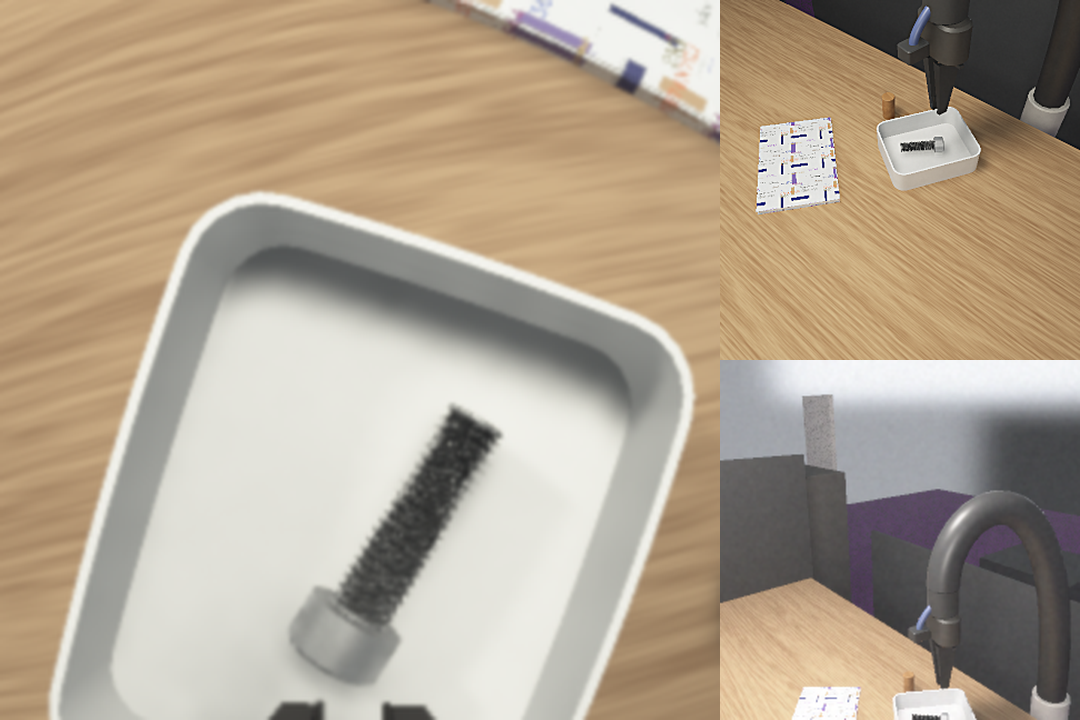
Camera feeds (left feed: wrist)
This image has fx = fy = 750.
Measured from the camera, the tray at (x=303, y=468) is 0.231 metres away.
The camera is separated from the surface at (x=59, y=28) by 0.256 metres.
The bolt at (x=391, y=560) lies at roughly 0.206 metres from the camera.
Looking through the camera, the surface at (x=263, y=473) is about 0.232 metres away.
The estimated depth of the surface at (x=522, y=653) from the camera is 0.222 metres.
The distance between the lens and the surface at (x=10, y=651) is 0.231 metres.
From where the picture was taken, the surface at (x=602, y=126) is about 0.243 metres away.
